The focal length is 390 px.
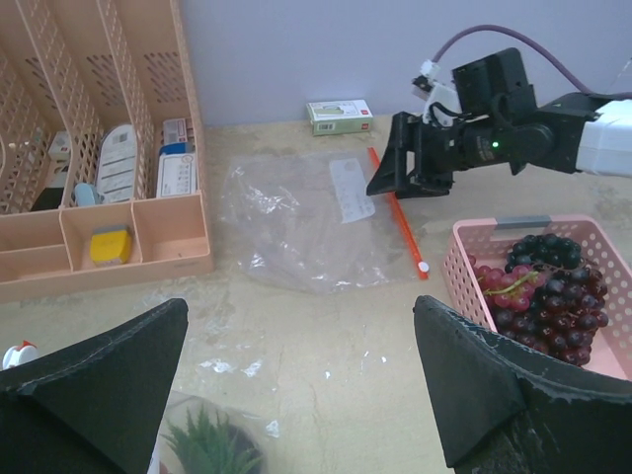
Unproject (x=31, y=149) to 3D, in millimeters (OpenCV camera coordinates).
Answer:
(-431, -135, 564)

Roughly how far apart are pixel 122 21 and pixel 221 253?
35.3 centimetres

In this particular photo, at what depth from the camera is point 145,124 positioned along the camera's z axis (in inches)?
23.24

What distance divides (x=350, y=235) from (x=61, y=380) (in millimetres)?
509

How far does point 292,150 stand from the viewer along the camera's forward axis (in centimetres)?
67.5

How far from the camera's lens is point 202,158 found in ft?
1.918

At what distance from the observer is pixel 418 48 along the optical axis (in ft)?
2.196

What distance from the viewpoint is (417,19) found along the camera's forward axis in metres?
0.628

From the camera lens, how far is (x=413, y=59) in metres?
0.685

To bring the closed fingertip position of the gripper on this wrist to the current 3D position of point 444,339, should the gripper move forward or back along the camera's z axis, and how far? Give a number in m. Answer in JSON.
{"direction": "back", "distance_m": 0.033}

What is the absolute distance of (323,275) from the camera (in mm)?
530

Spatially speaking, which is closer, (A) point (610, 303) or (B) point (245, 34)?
(A) point (610, 303)

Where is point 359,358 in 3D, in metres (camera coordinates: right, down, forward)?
(0.047, 0.143, 0.463)

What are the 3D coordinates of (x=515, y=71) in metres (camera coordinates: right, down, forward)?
(0.205, -0.178, 0.400)

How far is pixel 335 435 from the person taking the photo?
0.412 m

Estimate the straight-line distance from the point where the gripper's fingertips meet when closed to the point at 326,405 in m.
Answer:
0.324

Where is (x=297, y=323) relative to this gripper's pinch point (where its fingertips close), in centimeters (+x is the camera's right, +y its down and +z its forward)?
(-2.1, 8.0, 33.7)

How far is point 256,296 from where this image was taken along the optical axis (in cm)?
50.3

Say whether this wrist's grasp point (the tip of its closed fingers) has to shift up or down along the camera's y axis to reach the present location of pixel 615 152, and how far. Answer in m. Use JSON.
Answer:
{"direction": "up", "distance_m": 0.102}

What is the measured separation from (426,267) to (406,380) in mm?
163

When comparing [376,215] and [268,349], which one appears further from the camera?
[376,215]

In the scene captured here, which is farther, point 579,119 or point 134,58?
point 134,58

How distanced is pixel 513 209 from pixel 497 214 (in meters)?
0.035

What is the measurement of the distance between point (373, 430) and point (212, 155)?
1.600 ft

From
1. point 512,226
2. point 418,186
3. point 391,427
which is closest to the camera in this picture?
point 391,427

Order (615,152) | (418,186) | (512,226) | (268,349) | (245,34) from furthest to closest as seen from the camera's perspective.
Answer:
(245,34)
(418,186)
(512,226)
(268,349)
(615,152)

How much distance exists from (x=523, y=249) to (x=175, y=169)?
19.91 inches
